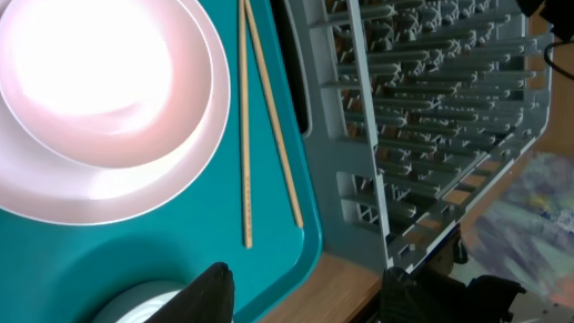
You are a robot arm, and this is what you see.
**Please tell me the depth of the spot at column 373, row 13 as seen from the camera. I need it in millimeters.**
373

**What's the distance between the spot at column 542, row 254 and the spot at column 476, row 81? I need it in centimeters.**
62.2

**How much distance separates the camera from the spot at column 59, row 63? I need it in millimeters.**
237

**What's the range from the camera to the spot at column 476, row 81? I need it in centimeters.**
57.3

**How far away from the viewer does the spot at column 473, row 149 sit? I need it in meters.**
0.551

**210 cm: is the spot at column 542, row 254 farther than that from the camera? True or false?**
false

